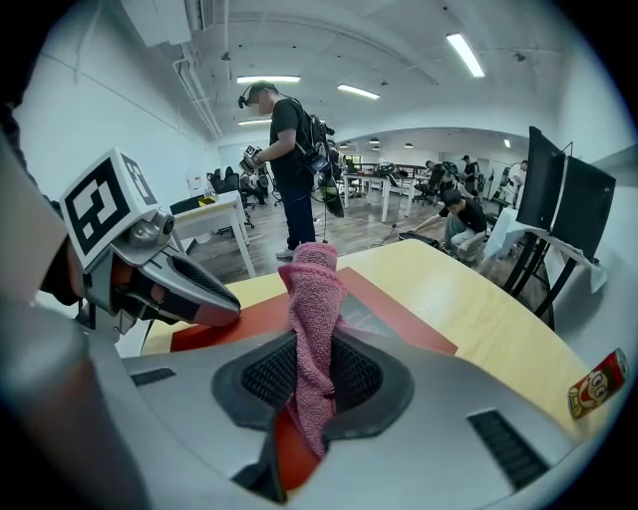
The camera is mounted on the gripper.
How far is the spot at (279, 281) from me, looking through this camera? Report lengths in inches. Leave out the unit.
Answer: 10.3
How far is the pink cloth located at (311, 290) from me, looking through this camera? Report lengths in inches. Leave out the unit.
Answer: 3.7
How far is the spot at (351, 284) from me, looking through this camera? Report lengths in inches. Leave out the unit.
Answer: 7.5
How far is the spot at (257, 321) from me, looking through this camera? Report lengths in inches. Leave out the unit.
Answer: 5.9
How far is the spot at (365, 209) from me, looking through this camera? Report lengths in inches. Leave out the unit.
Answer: 123.3
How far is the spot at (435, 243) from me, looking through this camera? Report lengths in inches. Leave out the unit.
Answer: 57.1
